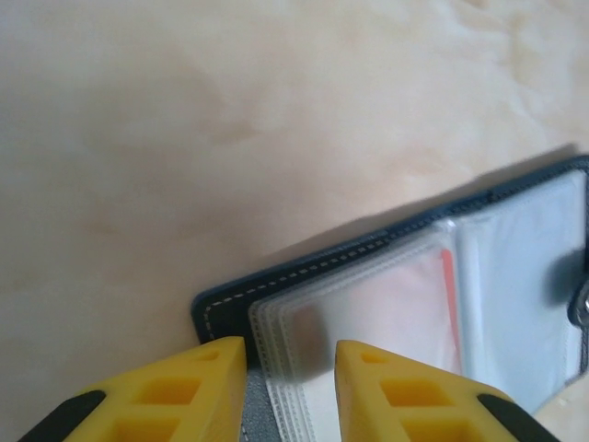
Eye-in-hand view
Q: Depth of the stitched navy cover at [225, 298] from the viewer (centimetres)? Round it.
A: That's 9 centimetres.
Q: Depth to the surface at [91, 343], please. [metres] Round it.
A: I'd say 0.08 metres.
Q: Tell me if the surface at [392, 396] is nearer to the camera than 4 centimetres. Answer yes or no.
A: No.
